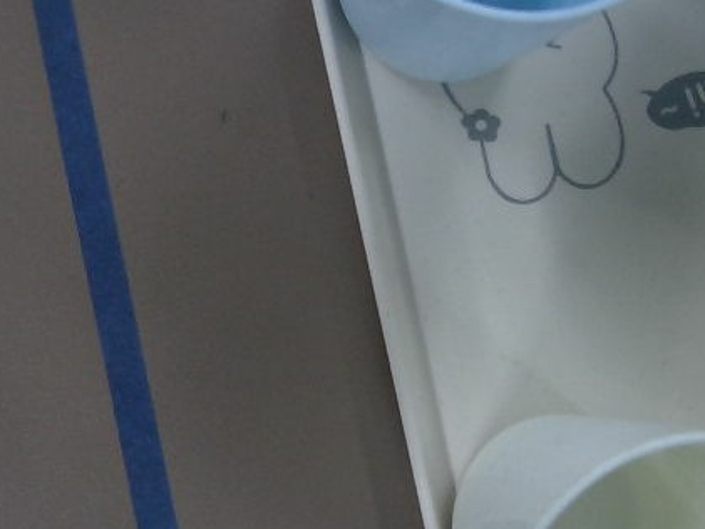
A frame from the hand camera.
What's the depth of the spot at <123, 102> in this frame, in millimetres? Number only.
212
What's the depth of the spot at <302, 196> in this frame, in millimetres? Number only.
214
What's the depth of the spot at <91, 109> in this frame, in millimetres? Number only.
212
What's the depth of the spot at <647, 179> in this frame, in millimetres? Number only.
221
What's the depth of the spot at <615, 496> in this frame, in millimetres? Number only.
215
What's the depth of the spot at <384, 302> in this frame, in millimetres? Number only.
212
